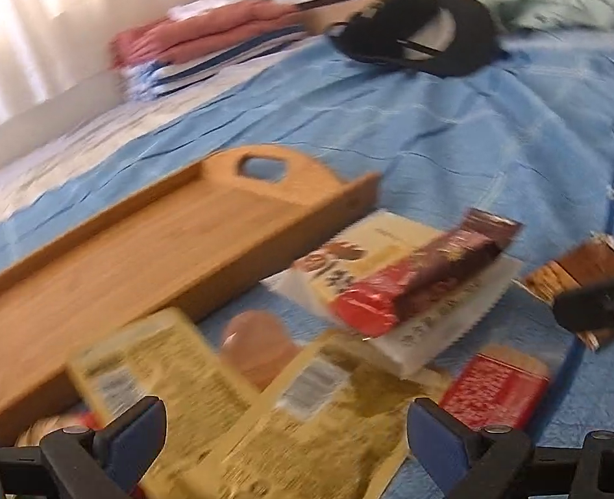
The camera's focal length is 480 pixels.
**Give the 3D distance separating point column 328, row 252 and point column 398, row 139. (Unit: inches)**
Estimated: 9.3 inches.

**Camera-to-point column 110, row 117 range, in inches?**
I'd say 55.7 inches.

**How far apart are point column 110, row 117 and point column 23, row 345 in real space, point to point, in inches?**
Approximately 50.2 inches.

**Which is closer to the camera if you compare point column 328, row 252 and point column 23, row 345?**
That would be point column 328, row 252.

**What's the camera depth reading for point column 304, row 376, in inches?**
Maybe 7.8 inches.

